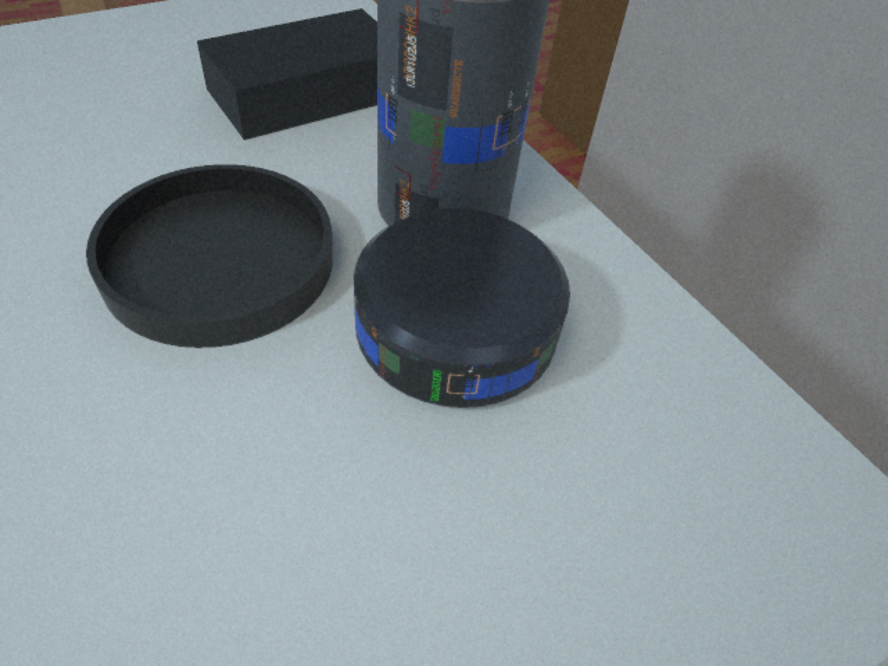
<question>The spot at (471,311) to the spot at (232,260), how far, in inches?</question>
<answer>4.7 inches</answer>
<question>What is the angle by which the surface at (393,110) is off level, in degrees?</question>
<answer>90°</answer>
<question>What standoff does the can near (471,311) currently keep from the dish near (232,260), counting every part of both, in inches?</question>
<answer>0.7 inches</answer>
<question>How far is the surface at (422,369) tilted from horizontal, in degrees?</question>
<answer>90°</answer>
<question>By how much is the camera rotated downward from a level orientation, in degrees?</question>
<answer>49°</answer>
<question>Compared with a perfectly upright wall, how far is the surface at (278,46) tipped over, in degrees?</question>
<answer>90°</answer>
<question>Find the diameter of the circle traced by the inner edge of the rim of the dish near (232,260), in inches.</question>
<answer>3.7 inches</answer>
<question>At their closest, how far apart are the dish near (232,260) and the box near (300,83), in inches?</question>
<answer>1.7 inches</answer>
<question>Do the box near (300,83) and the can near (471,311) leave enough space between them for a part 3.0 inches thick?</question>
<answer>Yes</answer>
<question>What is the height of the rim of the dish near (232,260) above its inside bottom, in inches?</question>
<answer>0.5 inches</answer>
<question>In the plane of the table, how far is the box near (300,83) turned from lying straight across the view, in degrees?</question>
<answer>32°</answer>
